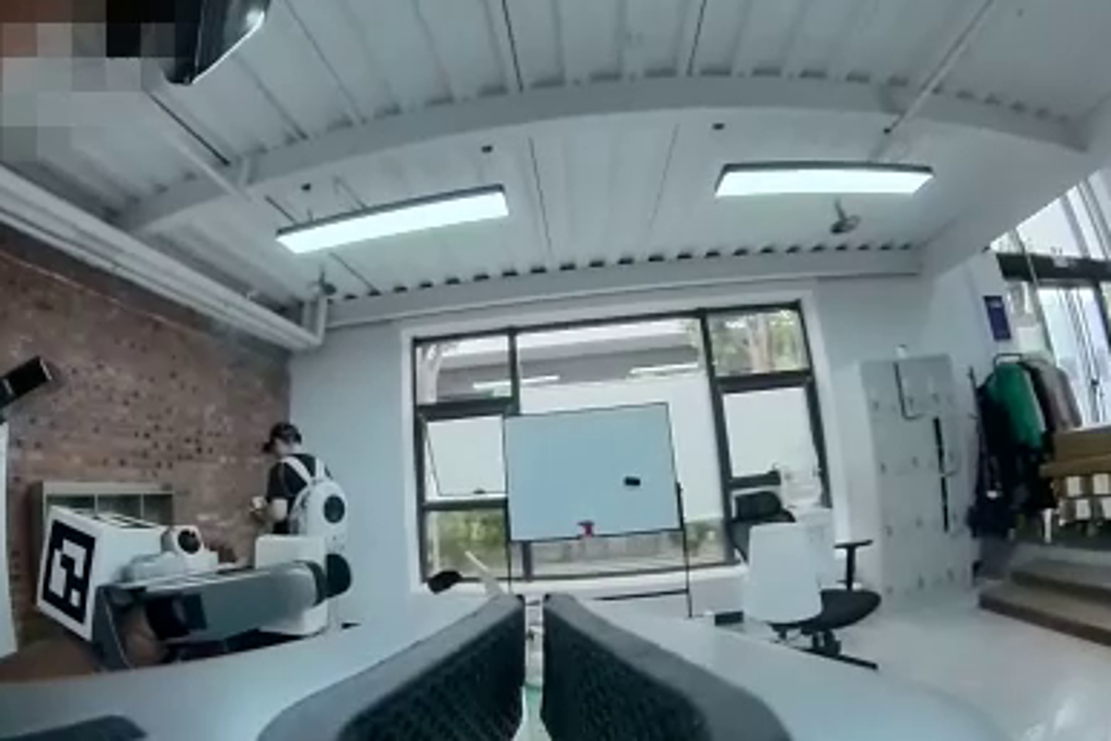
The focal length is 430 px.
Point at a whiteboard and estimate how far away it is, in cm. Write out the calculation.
Location: (569, 466)
Opposite edges: (509, 479), (672, 465)
Apparent size = sqrt((672 - 509)^2 + (479 - 465)^2) = 164 px
Physical size: about 113.5 cm
Depth = focal length * physical size / apparent size = 430 * 113.5 / 164 = 297.6 cm
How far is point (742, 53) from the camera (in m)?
1.425
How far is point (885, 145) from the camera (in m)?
1.801
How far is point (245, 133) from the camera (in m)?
1.678
